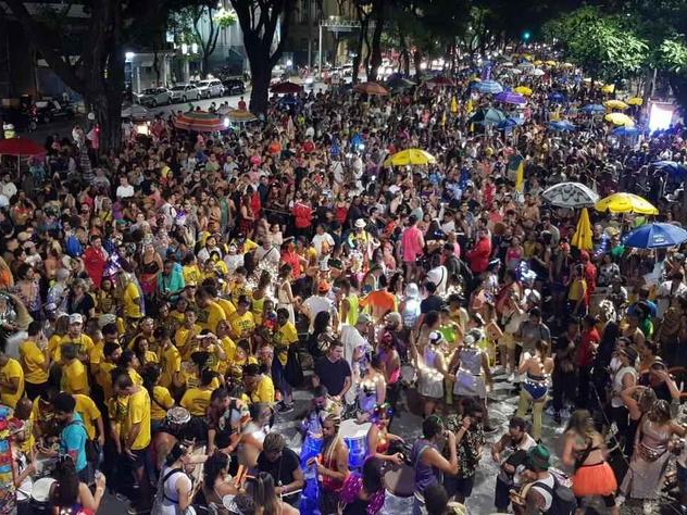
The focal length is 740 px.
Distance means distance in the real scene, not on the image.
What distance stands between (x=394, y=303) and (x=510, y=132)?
19820mm

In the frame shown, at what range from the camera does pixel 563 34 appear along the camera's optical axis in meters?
19.3

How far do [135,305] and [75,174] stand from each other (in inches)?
321

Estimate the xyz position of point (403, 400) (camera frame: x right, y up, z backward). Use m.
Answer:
(0.76, -1.79, -9.25)

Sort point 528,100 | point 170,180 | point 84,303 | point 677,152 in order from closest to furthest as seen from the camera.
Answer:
point 84,303 < point 170,180 < point 677,152 < point 528,100

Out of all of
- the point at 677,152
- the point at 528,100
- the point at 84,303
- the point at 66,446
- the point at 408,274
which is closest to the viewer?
the point at 66,446

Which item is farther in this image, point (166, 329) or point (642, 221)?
point (642, 221)

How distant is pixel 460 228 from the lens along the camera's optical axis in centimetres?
1302

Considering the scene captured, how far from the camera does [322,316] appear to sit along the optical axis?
27.0ft

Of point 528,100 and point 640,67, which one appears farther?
point 528,100

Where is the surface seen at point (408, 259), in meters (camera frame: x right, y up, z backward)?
(1.07, -0.03, -12.24)

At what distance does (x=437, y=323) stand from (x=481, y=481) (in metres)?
1.82

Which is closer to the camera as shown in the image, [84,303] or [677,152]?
[84,303]

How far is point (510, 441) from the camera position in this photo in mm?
6220

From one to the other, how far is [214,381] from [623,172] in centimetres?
1656

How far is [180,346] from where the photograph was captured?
7797 mm

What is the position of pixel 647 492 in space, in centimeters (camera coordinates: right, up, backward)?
(284, -220, -687)

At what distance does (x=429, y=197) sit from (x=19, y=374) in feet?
32.1

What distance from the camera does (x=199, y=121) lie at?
1955 cm

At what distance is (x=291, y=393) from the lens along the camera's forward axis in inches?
363

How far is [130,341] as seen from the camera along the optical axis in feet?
24.2

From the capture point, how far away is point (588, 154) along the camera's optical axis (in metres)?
21.3

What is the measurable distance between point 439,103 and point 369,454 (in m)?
31.1
